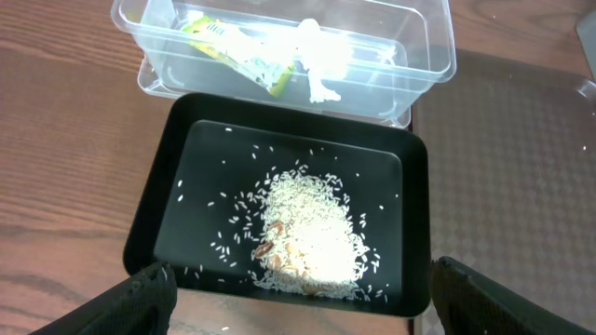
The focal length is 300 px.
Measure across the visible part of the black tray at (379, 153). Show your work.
True span ≈ 27.4 cm
Edge pixels: (146, 183), (429, 230)
Apparent span = sqrt((429 - 146)^2 + (230 - 183)^2) = 287 px
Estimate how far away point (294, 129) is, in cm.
34.4
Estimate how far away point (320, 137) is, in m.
0.349
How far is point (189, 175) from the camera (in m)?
0.316
